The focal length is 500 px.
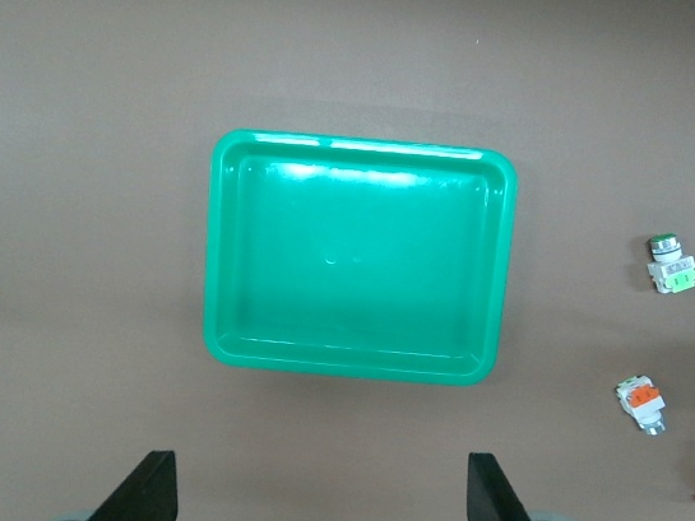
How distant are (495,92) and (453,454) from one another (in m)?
0.426

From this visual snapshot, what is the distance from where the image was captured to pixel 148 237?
57.7 cm

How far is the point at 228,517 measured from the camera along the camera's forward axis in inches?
23.96

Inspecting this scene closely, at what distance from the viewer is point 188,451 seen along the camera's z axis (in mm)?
602

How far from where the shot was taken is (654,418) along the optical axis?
1.813 ft

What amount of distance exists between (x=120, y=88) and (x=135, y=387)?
0.350 metres

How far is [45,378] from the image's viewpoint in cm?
59.8

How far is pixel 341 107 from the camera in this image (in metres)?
0.556

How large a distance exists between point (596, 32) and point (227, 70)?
0.406 metres

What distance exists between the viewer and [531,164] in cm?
55.5

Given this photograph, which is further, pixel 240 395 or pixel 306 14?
pixel 240 395

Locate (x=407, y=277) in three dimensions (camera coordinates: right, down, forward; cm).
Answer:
(6.9, 1.9, 57.3)

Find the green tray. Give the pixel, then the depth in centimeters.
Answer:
[351,259], 57.2 centimeters

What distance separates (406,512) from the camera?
1.970 ft

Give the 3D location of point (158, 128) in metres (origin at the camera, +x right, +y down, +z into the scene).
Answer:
(-0.213, -0.150, 0.564)

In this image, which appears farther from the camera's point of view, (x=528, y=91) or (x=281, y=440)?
(x=281, y=440)

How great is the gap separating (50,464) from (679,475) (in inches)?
30.62

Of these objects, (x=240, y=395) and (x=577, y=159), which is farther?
(x=240, y=395)

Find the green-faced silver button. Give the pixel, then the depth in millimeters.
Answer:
(673, 270), 536 millimeters
